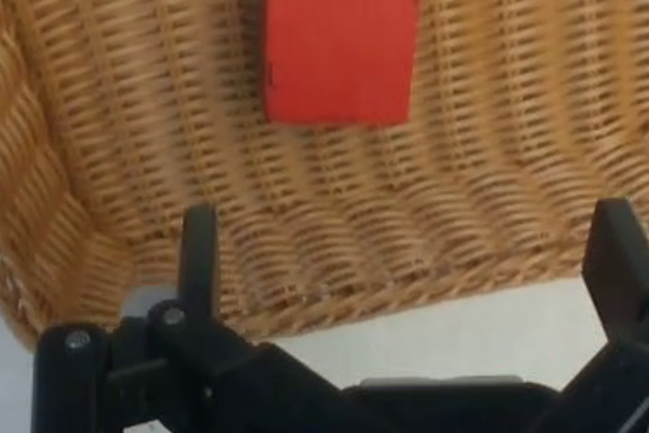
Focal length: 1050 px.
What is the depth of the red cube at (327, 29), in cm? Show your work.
Physical size ≈ 4.9 cm
Edges: (266, 29), (417, 31)
Size in pixels = √((417 − 266)² + (31 − 29)²) = 151 px
Distance from the camera = focal length × physical size ÷ size in pixels = 1050 × 4.9 ÷ 151 = 34.1 cm
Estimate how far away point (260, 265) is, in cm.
41.5
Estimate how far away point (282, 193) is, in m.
0.43
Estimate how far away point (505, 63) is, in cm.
40.7
